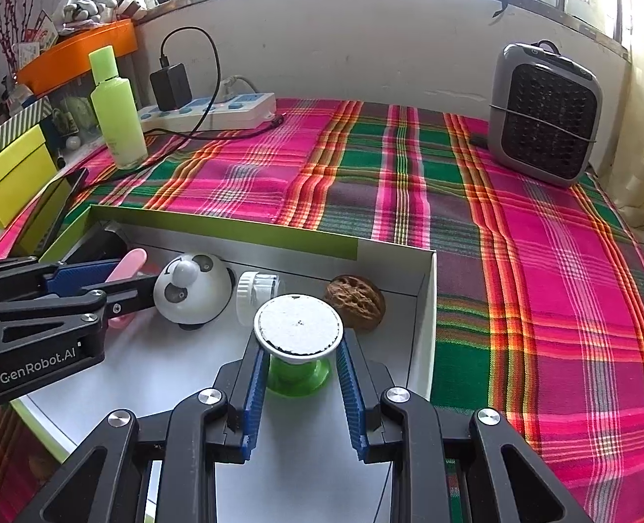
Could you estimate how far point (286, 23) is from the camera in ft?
1.274

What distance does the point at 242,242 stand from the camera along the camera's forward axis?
6.47 inches

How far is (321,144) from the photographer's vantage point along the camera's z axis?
0.293m

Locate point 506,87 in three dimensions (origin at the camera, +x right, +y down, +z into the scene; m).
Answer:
(0.174, -0.159, 0.208)

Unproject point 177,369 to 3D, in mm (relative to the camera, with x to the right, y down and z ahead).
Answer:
(-71, 55, 133)

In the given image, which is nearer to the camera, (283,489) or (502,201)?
(283,489)

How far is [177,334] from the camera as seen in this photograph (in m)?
0.147

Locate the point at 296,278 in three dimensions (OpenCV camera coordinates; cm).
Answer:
(-1.4, 0.9, 16.9)

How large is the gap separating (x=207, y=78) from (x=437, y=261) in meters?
0.543

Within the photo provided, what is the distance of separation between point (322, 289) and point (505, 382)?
4.33 inches

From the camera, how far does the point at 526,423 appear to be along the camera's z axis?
4.13 inches

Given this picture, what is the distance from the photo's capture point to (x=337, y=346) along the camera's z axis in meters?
0.111

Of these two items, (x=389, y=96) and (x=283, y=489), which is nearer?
(x=283, y=489)

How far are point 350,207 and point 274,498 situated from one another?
184 millimetres

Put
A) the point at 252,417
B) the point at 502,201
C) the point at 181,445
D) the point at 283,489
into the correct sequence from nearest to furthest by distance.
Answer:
the point at 181,445, the point at 252,417, the point at 283,489, the point at 502,201

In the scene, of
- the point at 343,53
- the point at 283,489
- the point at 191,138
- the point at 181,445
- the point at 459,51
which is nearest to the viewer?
the point at 181,445

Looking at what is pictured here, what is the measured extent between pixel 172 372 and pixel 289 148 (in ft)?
0.770

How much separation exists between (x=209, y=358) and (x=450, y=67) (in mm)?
506

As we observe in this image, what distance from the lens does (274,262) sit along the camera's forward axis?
0.550 feet

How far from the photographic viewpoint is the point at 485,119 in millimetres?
420

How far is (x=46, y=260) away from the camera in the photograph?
0.147 metres

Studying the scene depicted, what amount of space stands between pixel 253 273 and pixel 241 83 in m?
0.375
